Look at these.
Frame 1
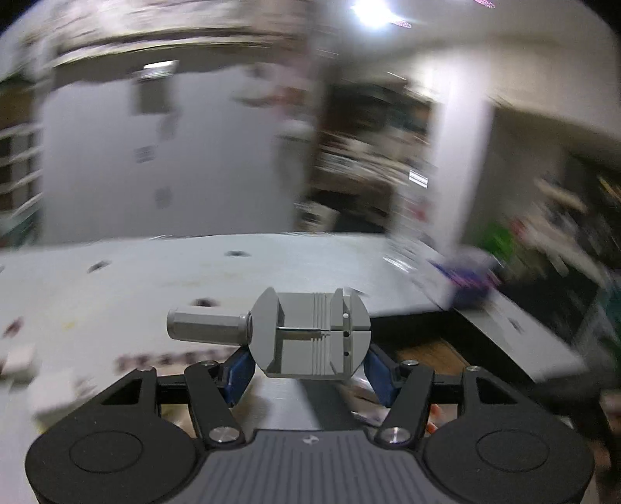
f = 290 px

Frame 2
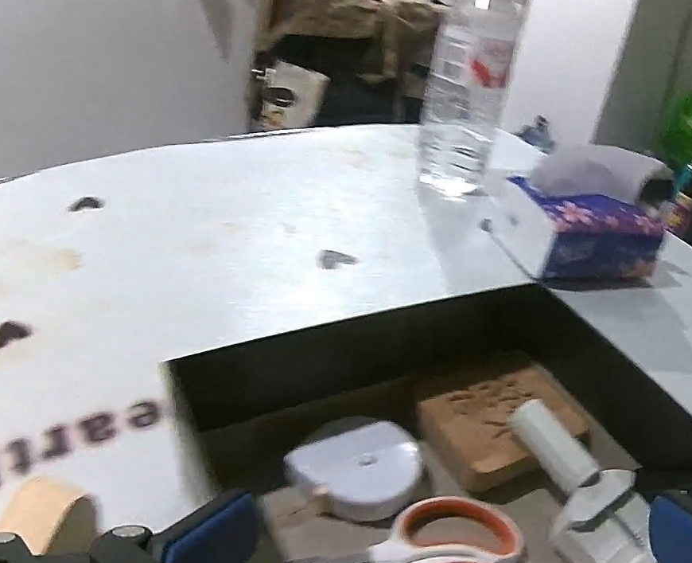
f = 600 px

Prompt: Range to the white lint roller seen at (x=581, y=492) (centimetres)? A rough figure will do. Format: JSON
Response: {"value_cm": 23}

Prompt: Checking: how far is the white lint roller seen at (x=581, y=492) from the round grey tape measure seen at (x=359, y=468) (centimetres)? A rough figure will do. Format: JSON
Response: {"value_cm": 10}

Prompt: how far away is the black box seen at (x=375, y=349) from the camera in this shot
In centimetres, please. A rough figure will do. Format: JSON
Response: {"value_cm": 27}

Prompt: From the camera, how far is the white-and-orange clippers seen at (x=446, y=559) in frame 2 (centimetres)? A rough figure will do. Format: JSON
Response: {"value_cm": 22}

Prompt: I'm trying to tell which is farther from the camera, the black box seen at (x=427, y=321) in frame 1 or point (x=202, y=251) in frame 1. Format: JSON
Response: {"value": "point (x=202, y=251) in frame 1"}

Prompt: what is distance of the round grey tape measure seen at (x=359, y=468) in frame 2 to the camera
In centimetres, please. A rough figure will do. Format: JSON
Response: {"value_cm": 25}

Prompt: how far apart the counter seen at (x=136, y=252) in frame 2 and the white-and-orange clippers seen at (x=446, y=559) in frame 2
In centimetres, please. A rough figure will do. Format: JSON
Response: {"value_cm": 30}

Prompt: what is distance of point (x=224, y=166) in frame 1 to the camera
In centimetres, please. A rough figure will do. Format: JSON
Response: {"value_cm": 101}

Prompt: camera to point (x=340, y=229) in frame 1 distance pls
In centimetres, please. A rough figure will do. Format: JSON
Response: {"value_cm": 123}

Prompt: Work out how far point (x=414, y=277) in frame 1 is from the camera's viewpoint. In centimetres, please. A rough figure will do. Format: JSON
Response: {"value_cm": 54}

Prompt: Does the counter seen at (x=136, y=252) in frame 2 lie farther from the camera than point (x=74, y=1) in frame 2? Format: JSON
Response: {"value": false}

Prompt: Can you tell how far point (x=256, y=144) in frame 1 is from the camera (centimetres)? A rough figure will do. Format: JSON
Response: {"value_cm": 101}

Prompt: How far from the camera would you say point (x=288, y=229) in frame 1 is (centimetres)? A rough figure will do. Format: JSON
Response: {"value_cm": 126}

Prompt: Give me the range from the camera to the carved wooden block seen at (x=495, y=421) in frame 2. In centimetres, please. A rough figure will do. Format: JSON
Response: {"value_cm": 27}

